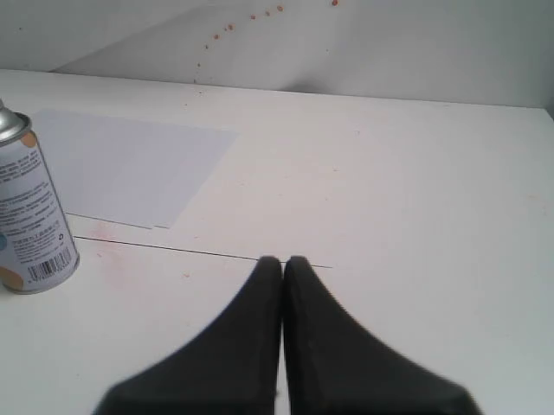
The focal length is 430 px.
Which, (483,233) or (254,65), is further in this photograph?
(254,65)

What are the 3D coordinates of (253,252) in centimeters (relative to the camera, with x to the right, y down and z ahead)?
(-2.1, 5.7, 39.6)

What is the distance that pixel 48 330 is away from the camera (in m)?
0.326

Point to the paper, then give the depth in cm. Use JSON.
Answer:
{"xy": [131, 165], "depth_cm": 52.1}

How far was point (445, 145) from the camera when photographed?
566 millimetres

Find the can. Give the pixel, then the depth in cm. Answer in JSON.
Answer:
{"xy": [28, 217], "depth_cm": 32.8}

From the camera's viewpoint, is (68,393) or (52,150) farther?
(52,150)

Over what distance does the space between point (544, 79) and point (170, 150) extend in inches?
21.76

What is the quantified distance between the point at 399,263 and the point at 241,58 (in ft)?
1.500

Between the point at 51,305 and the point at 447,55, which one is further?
the point at 447,55

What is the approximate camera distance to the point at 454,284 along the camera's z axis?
364mm

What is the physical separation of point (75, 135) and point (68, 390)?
0.389m

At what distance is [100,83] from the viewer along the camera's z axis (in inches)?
29.29

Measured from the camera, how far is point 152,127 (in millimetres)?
607

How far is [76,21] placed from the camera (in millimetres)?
715

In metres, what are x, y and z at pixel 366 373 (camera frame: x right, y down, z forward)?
(0.013, 0.026, 0.062)

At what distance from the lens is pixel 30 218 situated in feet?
1.084

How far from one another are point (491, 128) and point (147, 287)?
20.14 inches

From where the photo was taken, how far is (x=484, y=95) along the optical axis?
66.9 cm
